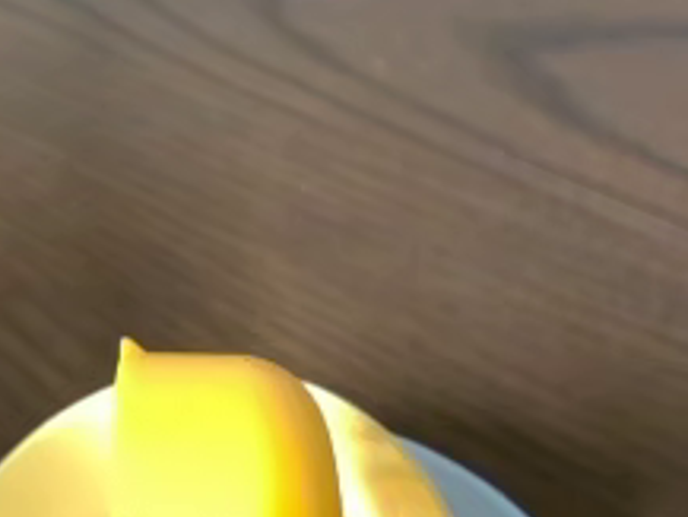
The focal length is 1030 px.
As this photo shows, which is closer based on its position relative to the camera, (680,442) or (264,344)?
(680,442)

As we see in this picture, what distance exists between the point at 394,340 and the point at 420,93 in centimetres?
10.4

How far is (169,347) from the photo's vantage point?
34.1 cm

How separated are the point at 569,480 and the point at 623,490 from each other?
1.3 cm

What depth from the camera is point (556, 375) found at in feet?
1.035

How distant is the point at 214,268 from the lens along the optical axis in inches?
14.08

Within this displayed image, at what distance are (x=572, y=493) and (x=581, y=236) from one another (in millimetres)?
85

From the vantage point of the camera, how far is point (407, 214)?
14.12 inches

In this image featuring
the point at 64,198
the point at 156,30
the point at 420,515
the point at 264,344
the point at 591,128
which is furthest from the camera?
the point at 156,30

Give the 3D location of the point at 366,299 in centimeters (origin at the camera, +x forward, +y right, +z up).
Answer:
(34.1, 0.6, -1.3)

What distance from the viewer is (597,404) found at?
30.8cm

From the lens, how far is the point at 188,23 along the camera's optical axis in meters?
0.436

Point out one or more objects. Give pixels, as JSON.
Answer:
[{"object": "bright yellow plastic scoop", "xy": [223, 512]}]

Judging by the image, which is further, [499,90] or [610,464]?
[499,90]

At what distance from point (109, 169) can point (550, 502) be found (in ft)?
0.668

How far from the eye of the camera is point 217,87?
41.0 cm

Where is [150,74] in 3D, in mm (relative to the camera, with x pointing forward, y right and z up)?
(424, -80, 76)

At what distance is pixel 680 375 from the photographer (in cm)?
31.0
